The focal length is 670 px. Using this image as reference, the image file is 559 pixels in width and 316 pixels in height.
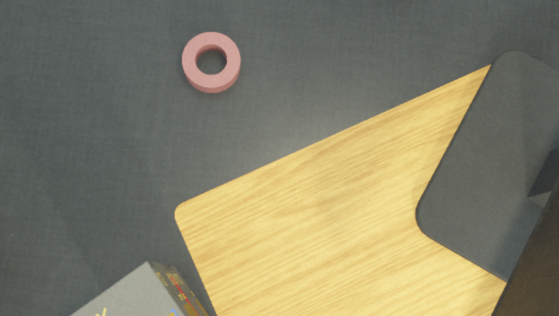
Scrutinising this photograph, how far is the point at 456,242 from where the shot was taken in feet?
2.15

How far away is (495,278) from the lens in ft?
2.17

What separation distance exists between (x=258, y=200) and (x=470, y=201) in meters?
0.21

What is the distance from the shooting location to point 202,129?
2.204 ft

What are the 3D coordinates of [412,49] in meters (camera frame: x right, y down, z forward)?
(0.138, -0.114, 0.700)

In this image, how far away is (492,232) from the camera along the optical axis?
660mm

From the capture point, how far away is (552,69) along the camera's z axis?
69.4 centimetres

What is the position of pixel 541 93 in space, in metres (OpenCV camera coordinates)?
(0.267, -0.066, 0.689)

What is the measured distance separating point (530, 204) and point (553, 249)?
15.9cm

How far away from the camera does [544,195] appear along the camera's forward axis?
0.63 meters

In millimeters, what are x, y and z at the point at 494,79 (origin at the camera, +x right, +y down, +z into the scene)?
(219, -80, 689)

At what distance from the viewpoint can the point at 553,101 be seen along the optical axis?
0.69 metres

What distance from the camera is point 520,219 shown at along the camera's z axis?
66.4 centimetres

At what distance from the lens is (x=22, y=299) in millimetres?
632
